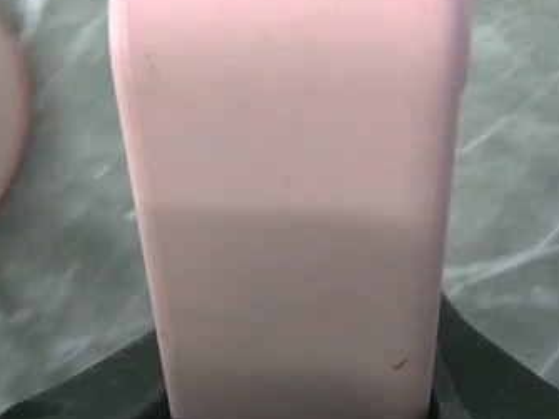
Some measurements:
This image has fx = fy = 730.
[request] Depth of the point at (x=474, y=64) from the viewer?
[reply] Roughly 0.204 meters
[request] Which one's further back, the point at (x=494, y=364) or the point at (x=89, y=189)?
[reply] The point at (x=89, y=189)
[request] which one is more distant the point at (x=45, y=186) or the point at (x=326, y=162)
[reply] The point at (x=45, y=186)
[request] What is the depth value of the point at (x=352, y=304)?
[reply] Roughly 0.070 meters
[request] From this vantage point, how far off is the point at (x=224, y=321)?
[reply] Roughly 0.073 meters
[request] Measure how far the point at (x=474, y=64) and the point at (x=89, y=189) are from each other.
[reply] Roughly 0.134 meters
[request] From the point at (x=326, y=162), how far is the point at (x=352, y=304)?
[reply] Roughly 0.016 meters
